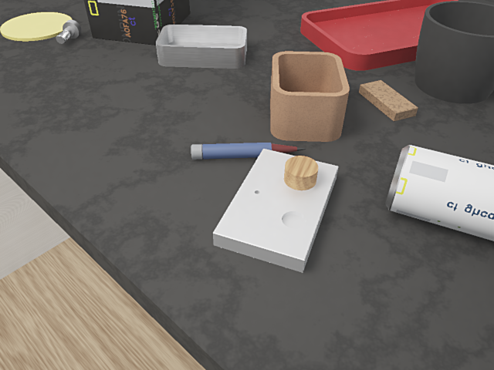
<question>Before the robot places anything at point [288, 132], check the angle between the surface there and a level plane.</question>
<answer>90°</answer>
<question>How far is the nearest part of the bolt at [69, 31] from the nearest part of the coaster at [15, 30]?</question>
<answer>1.2 centimeters</answer>
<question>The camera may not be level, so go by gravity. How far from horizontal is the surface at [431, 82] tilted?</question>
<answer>79°</answer>
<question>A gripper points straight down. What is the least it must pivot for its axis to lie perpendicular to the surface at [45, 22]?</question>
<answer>0°</answer>
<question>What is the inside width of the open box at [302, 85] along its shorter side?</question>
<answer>5.9 centimeters</answer>
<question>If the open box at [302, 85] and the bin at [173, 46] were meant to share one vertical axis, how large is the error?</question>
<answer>18.3 centimeters</answer>
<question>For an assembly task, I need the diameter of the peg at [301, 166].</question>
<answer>2.7 centimeters</answer>
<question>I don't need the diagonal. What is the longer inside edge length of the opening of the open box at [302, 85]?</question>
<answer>8.0 centimeters</answer>
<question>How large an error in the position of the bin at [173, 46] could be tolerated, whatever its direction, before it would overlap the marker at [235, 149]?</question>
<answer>17.0 centimeters</answer>
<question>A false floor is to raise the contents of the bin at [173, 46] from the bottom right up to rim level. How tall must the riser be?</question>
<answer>2.2 centimeters</answer>
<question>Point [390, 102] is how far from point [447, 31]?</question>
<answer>8.5 centimeters</answer>
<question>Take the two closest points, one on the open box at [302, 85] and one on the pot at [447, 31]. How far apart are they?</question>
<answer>9.8 centimeters</answer>
